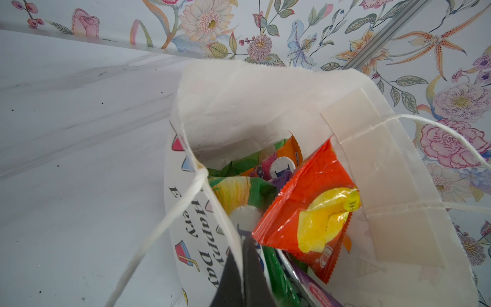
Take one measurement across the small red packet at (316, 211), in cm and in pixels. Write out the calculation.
Actual span ~ 7.1 cm
Edges: (291, 254), (343, 167)
Span in pixels = sqrt((343 - 291)**2 + (254 - 167)**2) = 101 px
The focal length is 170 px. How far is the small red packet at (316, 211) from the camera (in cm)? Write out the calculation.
Distance from the camera = focal length * actual span / span in pixels = 170 * 7.1 / 101 = 12.0 cm
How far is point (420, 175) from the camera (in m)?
0.158
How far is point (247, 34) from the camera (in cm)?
52.5
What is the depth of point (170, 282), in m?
0.255
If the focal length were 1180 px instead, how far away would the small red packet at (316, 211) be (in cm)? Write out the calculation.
Distance from the camera = focal length * actual span / span in pixels = 1180 * 7.1 / 101 = 83.0 cm
